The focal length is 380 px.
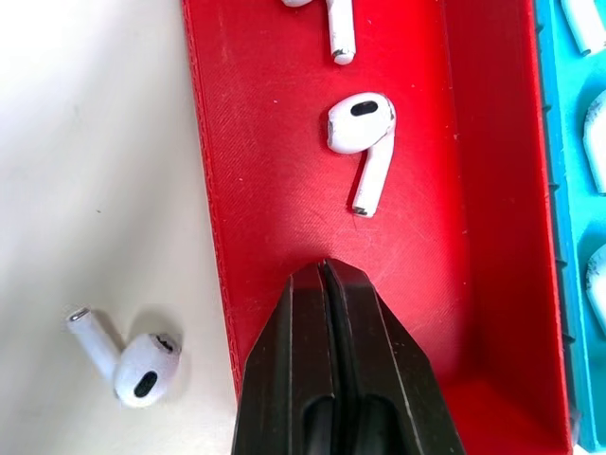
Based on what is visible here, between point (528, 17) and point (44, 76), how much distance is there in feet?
0.41

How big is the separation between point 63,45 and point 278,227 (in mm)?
79

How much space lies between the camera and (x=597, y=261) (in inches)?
4.32

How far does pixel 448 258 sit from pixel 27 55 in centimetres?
13.4

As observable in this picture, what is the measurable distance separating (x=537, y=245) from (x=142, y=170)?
0.11m

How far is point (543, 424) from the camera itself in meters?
0.09

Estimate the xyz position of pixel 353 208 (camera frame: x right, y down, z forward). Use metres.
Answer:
(0.016, -0.005, 0.106)

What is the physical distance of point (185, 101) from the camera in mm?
106

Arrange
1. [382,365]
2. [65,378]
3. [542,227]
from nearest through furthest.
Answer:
1. [382,365]
2. [542,227]
3. [65,378]

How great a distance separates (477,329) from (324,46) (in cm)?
9.7

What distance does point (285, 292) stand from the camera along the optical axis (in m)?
0.08

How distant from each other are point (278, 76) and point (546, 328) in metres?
0.10

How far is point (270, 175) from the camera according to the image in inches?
4.14

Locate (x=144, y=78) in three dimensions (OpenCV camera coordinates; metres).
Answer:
(-0.044, -0.042, 0.105)

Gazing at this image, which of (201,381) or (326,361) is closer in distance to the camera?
(326,361)

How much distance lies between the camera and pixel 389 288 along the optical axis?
0.11 meters

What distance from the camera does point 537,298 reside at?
0.09 meters

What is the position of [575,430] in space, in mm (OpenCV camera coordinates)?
(70, 52, 94)

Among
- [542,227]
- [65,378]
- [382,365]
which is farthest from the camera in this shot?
[65,378]

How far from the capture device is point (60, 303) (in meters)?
0.11

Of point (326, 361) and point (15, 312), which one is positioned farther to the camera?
point (15, 312)

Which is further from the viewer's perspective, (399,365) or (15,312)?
(15,312)

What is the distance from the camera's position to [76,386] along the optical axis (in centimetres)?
10.9
